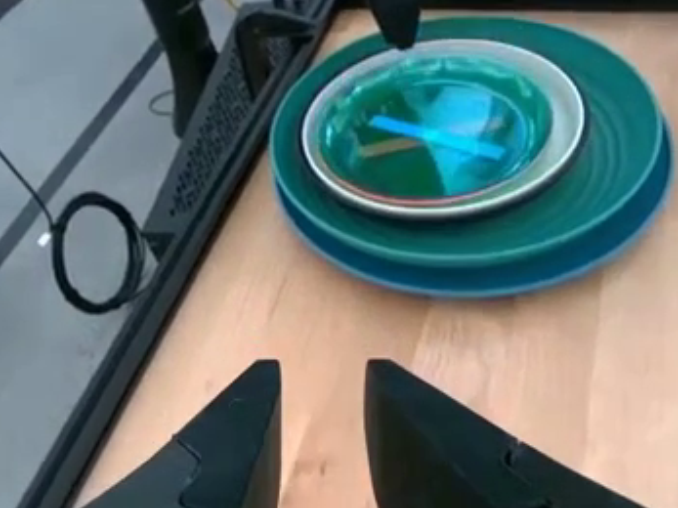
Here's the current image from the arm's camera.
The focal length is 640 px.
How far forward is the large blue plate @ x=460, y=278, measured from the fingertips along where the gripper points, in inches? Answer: 10.1 inches
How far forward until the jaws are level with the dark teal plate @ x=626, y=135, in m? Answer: 0.307 meters
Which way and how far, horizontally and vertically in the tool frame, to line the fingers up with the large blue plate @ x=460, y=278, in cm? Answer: right by 10.1 centimeters; down by 6.7 centimeters
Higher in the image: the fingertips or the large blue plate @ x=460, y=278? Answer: the large blue plate @ x=460, y=278
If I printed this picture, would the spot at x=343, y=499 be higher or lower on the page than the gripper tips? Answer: lower
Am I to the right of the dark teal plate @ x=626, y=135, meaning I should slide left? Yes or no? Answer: no
